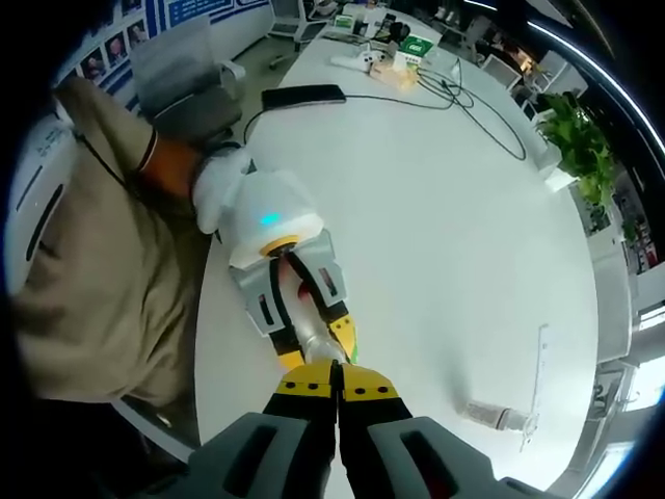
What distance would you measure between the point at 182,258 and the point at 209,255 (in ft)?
0.190

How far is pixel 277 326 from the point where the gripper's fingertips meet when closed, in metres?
0.078

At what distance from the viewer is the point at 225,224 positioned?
0.396ft

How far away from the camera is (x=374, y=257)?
26.6 cm

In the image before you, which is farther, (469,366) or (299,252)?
(469,366)

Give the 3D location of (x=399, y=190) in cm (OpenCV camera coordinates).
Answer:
(8.4, -9.6, 30.7)

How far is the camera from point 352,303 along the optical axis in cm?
24.3

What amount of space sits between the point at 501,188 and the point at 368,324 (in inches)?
16.41

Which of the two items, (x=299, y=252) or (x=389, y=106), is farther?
(x=389, y=106)

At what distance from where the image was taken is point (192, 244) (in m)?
0.259

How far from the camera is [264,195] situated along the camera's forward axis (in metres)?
0.118

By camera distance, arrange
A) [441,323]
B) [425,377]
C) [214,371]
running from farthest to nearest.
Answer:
[441,323], [425,377], [214,371]

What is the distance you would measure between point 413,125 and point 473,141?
0.178 meters

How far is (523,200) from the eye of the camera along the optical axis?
39.1cm

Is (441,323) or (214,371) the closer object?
(214,371)

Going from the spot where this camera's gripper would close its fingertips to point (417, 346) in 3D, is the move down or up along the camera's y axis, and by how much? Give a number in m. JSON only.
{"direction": "down", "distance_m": 0.055}

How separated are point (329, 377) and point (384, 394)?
25mm

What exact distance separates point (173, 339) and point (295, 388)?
9.05 inches

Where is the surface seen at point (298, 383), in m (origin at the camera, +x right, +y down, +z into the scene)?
(-0.018, 0.053, 0.079)

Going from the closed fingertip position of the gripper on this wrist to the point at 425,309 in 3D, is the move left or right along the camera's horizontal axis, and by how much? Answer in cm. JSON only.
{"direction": "right", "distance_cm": 9.2}

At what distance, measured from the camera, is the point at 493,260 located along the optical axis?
306 millimetres

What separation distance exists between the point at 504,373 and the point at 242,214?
407 mm

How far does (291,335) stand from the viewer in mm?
172

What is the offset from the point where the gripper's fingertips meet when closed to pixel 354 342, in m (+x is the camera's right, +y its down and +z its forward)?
(0.000, 0.023, 0.061)

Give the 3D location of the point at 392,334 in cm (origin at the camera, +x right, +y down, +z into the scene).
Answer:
(5.8, 9.1, 24.1)

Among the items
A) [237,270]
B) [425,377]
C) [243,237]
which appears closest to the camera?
[243,237]

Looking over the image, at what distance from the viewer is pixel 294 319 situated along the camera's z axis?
8.85 inches
